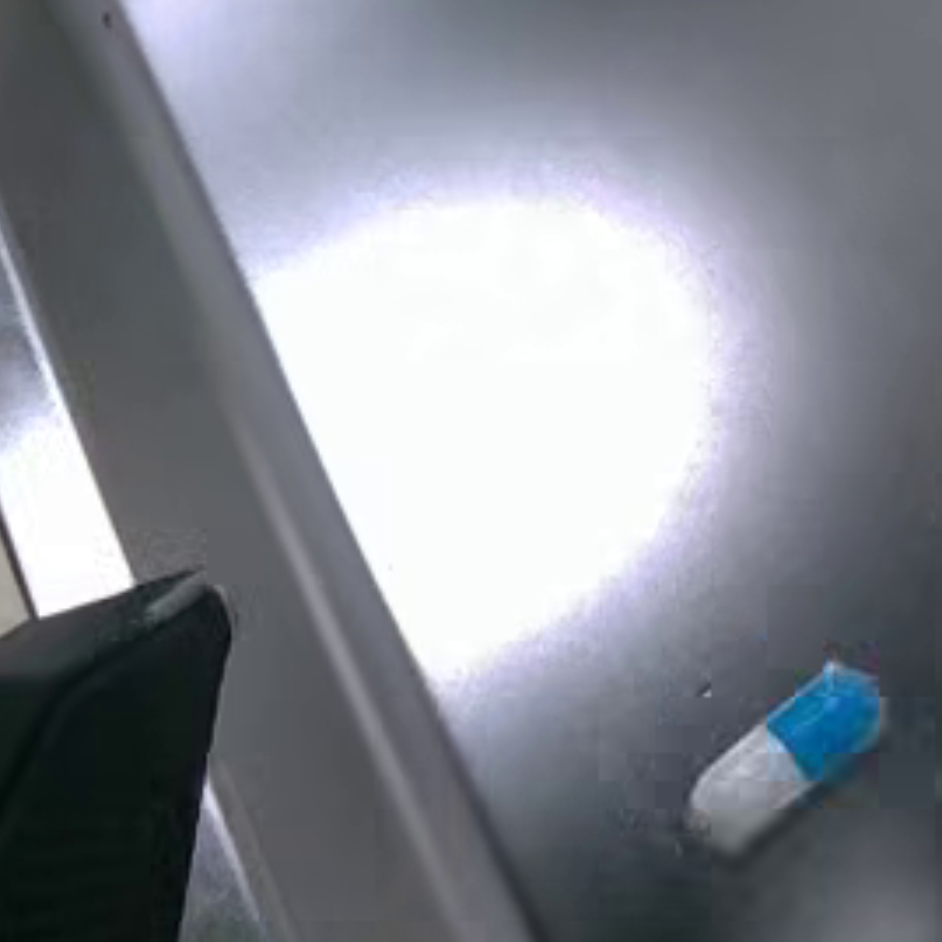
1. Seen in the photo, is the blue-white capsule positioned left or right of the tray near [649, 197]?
Right
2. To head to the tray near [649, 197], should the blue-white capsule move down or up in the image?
Up
